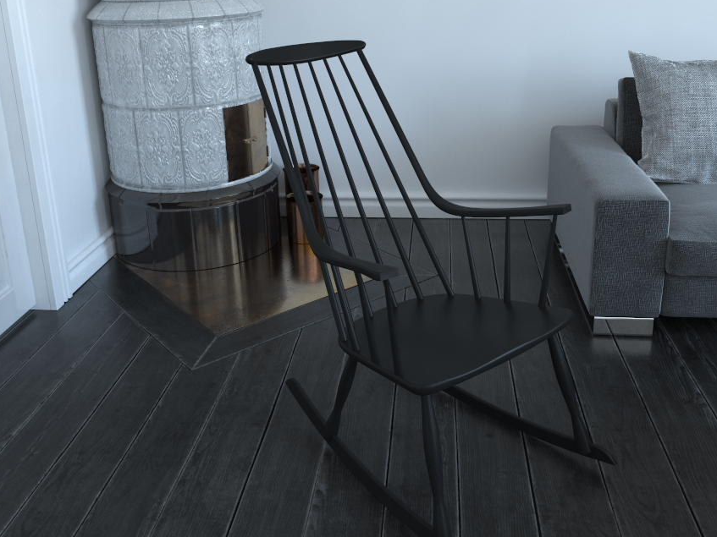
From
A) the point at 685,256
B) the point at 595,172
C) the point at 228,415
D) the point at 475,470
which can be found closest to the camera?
the point at 475,470

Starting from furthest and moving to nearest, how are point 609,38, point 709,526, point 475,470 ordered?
point 609,38 → point 475,470 → point 709,526

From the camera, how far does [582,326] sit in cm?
259

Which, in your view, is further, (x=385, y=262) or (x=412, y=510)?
(x=385, y=262)

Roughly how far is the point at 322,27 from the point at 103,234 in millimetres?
1342

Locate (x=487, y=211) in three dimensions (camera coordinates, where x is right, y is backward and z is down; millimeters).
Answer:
(330, -1918, -147)

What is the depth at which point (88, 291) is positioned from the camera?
294 centimetres

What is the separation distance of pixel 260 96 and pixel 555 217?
1.66 meters

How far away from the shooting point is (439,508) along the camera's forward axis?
1.63 m

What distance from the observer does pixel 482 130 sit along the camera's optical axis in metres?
3.43

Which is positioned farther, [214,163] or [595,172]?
[214,163]

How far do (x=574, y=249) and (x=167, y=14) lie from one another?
1.73 m

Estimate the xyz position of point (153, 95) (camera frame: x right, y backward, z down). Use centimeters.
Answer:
(-80, -282, -67)

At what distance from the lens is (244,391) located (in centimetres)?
227

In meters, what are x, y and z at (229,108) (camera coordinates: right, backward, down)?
(-0.52, -2.93, -0.64)

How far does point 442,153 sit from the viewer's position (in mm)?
3489

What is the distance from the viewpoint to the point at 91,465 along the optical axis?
6.46ft

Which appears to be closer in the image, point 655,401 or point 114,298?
point 655,401

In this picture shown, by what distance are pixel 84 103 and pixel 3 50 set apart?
564 millimetres

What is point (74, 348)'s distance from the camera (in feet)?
8.27

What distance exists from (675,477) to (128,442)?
139cm

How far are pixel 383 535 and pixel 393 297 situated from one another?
0.59 meters

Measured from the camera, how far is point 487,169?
138 inches
